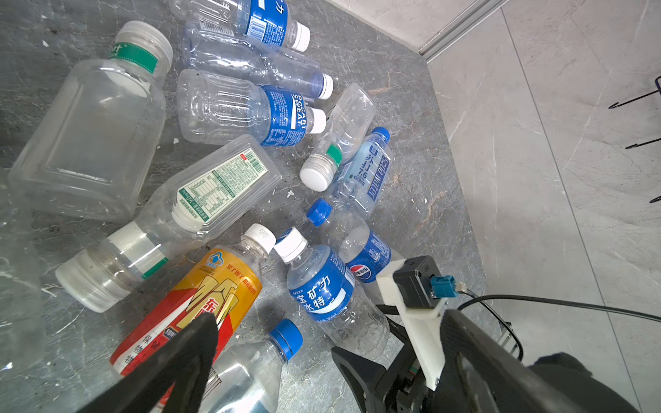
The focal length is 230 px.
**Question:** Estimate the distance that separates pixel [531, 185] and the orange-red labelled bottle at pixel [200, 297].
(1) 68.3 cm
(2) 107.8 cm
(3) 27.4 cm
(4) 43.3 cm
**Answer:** 1

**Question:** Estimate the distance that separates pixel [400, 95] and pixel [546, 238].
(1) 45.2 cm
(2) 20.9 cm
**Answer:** 1

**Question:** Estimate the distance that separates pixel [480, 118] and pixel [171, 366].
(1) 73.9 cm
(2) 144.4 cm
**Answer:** 1

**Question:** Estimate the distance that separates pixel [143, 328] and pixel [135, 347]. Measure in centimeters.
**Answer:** 1.2 cm

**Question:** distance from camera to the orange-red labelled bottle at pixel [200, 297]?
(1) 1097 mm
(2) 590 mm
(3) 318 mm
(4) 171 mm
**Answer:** 4

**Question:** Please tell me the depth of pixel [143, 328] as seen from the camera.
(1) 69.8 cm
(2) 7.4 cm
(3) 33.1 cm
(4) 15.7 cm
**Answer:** 4

